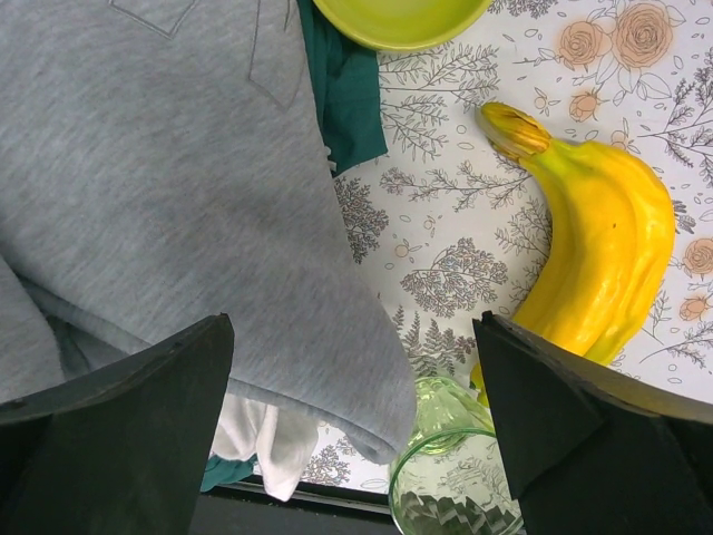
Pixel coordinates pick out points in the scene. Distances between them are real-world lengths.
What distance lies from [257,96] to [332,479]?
0.284m

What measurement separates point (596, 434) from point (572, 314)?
0.201 m

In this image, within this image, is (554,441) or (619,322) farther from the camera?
(619,322)

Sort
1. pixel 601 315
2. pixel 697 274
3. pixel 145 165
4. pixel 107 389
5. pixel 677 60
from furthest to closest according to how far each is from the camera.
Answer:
1. pixel 697 274
2. pixel 677 60
3. pixel 601 315
4. pixel 145 165
5. pixel 107 389

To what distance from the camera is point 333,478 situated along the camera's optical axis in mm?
341

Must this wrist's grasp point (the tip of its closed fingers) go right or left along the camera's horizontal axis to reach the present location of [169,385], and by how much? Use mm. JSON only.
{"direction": "left", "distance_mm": 44}

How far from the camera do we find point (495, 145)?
0.940ft

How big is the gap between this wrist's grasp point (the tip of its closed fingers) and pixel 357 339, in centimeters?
5.5

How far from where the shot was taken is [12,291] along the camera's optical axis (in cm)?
14.6

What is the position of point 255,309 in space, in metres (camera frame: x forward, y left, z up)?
(0.178, 0.042, -0.015)

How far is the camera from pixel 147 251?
161 millimetres

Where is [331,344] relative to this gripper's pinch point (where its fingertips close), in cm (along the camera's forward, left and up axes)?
(4.4, 1.0, -1.4)

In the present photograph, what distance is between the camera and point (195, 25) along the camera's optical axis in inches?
7.14

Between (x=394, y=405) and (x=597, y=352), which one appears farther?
(x=597, y=352)

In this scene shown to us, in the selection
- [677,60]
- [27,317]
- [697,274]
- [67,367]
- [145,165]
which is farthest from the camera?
[697,274]

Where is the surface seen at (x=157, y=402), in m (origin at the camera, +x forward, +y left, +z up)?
(0.098, 0.045, -0.029)

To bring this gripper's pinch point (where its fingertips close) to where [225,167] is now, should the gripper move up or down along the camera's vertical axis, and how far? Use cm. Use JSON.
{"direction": "up", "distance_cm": 6.4}

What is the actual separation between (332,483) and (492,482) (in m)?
0.125

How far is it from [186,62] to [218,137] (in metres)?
0.032

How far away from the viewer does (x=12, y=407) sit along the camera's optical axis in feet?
0.244

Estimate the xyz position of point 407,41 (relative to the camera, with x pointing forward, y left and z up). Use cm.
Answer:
(22.8, -2.6, 12.2)

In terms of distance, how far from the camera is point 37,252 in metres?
0.160

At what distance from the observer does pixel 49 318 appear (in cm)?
17.7

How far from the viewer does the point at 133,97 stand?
0.547 ft

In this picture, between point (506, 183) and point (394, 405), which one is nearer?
point (394, 405)

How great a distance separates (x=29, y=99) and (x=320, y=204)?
13.2cm

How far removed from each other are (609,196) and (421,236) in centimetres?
11.6
